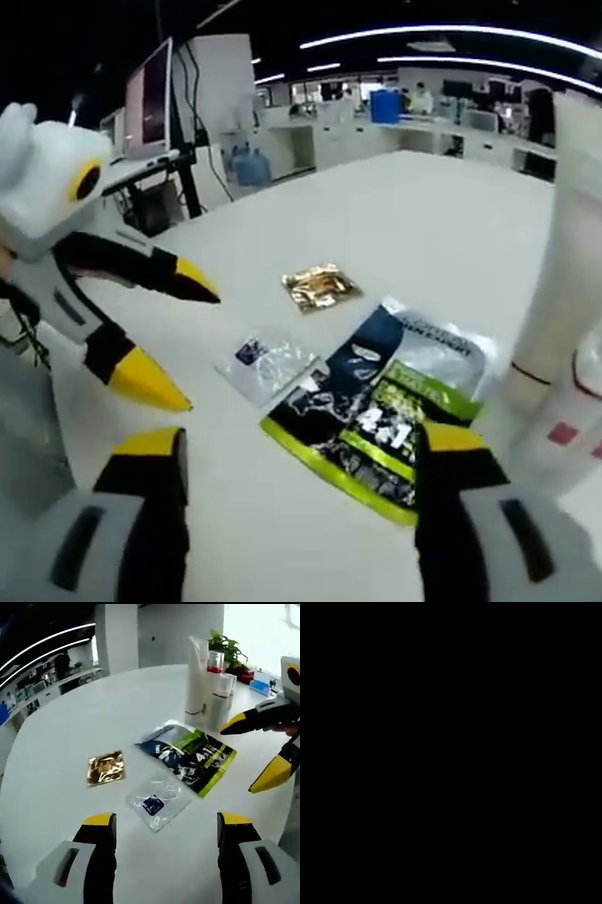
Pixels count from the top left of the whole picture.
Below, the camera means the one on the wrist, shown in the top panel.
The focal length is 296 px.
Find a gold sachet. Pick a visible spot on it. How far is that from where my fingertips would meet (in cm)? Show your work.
Where the fingertips would meet: pixel (324, 418), depth ≈ 12.8 cm
Gold sachet: pixel (321, 287), depth ≈ 29.4 cm
Ahead = object depth - fingertip depth = 29.4 - 12.8 = 16.6 cm
Right of the fingertips ≈ 1.0 cm
Down from the fingertips ≈ -6.5 cm
Straight-line distance = √(ahead² + right² + down²) = √(16.6² + 1.0² + (-6.5)²) = 17.9 cm
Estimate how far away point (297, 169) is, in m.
3.62
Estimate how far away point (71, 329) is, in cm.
11.9
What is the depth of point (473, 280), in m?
0.27
